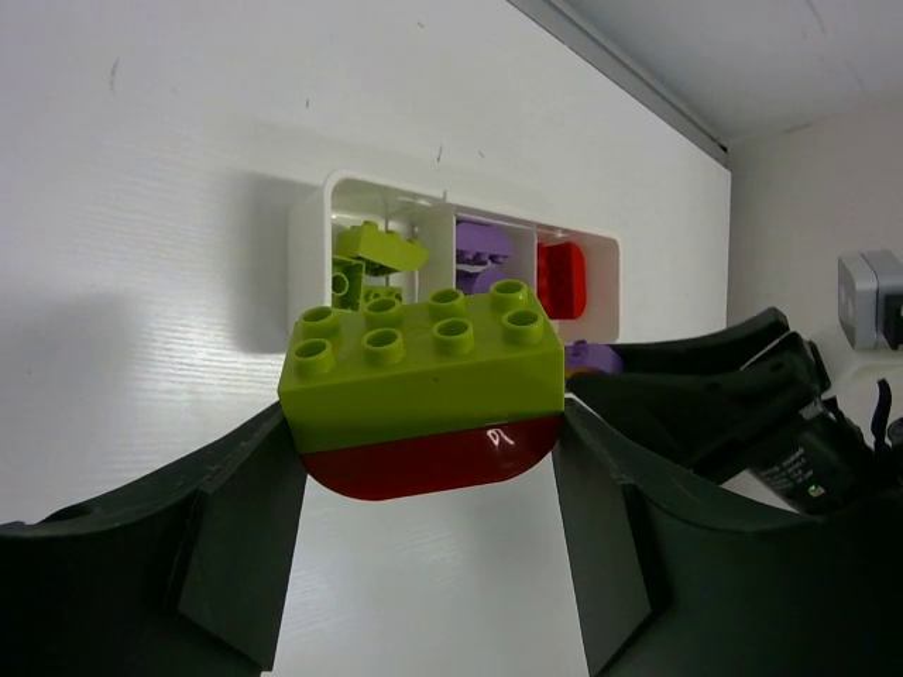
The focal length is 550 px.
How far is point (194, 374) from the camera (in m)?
0.284
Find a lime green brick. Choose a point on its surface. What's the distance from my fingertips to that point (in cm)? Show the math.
Where the fingertips would meet: pixel (431, 408), depth ≈ 14.9 cm
Lime green brick: pixel (387, 373), depth ≈ 12.1 cm
Ahead = object depth − fingertip depth = 12.1 − 14.9 = -2.8 cm
Right of the fingertips ≈ -0.8 cm
Down from the fingertips ≈ -1.1 cm
Straight-line distance = √(ahead² + right² + down²) = √((-2.8)² + (-0.8)² + (-1.1)²) = 3.1 cm
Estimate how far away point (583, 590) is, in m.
0.112
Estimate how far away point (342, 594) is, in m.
0.344
